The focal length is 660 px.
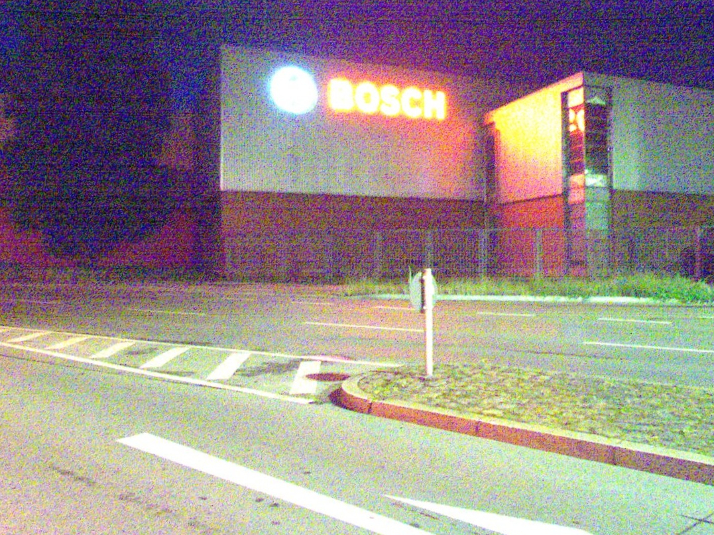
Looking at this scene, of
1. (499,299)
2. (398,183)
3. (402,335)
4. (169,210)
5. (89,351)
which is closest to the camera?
(89,351)

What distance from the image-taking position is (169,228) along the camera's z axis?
4927 centimetres

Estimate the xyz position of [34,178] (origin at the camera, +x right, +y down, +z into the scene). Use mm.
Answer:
(-17460, -4816, 38995)

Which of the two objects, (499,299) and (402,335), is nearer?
(402,335)

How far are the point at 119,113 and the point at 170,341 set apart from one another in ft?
102

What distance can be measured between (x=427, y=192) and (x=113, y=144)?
17.5 metres

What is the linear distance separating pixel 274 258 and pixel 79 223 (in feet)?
62.1

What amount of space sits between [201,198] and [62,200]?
24.9 ft

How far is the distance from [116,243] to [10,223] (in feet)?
20.5

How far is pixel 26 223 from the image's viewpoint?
4305 centimetres

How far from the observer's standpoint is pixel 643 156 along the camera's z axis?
30.4 metres

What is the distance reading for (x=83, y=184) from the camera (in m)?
38.5

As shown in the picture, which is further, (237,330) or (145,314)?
(145,314)

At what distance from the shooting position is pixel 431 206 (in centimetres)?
3803

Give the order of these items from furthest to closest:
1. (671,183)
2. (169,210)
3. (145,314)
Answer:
1. (169,210)
2. (671,183)
3. (145,314)

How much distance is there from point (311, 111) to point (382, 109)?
3.97 m

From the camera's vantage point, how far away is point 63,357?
1004cm

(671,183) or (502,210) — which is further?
(502,210)

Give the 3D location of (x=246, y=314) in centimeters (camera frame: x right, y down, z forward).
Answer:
(-250, 105, 1602)

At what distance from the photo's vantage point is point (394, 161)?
37.2 metres

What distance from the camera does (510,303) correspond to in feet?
60.0

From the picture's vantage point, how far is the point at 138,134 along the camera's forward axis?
3990cm

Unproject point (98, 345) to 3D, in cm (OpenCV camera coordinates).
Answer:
(-402, 118, 1120)
